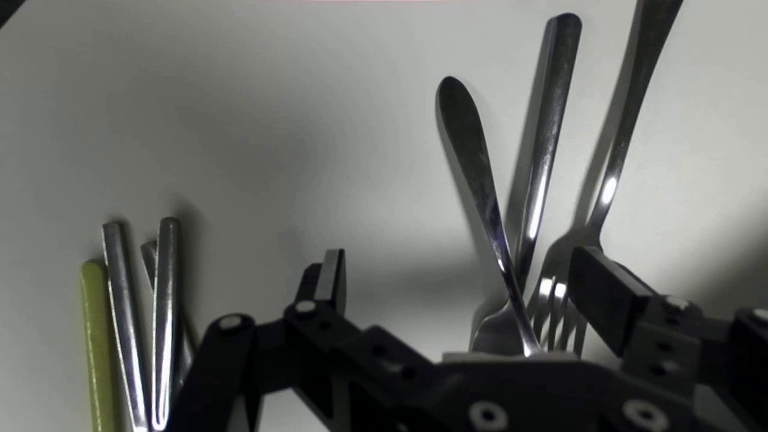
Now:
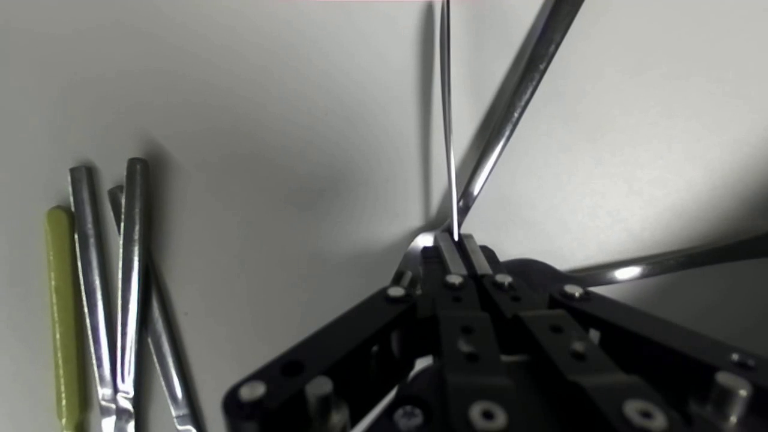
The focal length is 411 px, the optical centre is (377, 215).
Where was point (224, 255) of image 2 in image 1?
[252, 307]
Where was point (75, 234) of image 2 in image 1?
[109, 286]
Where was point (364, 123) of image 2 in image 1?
[385, 189]
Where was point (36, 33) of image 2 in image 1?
[67, 95]
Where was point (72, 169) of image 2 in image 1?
[105, 225]
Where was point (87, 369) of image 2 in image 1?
[122, 410]
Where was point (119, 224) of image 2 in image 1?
[152, 279]
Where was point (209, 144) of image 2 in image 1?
[238, 204]
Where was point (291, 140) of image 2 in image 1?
[316, 202]
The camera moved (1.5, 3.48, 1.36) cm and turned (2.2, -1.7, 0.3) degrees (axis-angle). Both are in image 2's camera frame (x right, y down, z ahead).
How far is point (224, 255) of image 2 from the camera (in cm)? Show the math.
Same point in image 1: (252, 307)
Lens distortion: small
With the camera's turn undone = (252, 307) rotated by (-2.2, 1.7, -0.3) degrees = (265, 323)
Shift in y = 323 - 255 = 68 px
Pixels from centre = 323 - 215 = 108 px
Depth = (focal length * move down - pixels from centre * move ahead) / shift = (411 * 3.48 - 108 * 1.36) / 68 = (1430.28 - 146.88) / 68 = 1283.4 / 68 = 18.9 cm
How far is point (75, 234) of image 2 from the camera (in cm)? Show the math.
Same point in image 1: (109, 286)
Lens distortion: small
With the camera's turn undone = (109, 286) rotated by (-2.2, 1.7, -0.3) degrees = (125, 302)
Shift in y = 302 - 234 = 68 px
Pixels from centre = 302 - 215 = 87 px
Depth = (focal length * move down - pixels from centre * move ahead) / shift = (411 * 3.48 - 87 * 1.36) / 68 = (1430.28 - 118.32) / 68 = 1311.96 / 68 = 19.3 cm
